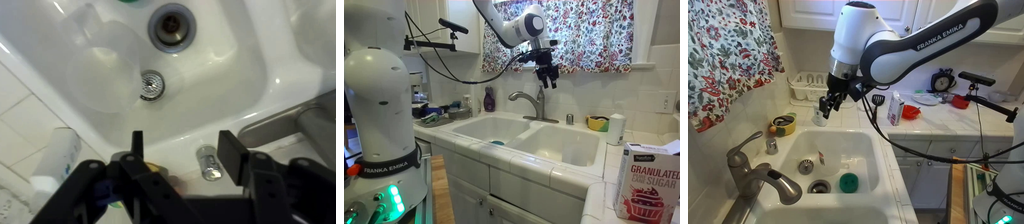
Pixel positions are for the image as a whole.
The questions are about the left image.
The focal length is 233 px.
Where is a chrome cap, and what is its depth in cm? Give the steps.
Pixel: (210, 163)
Endpoints: (202, 144), (214, 181)
Size in pixels = √((214 − 202)² + (181 − 144)²) = 39 px
Real size ≈ 8.0 cm
Depth = focal length × real size ÷ size in pixels = 233 × 8.0 ÷ 39 = 47.8 cm
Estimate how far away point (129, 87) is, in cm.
44.5
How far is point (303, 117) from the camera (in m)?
0.41
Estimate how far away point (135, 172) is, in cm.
10.7
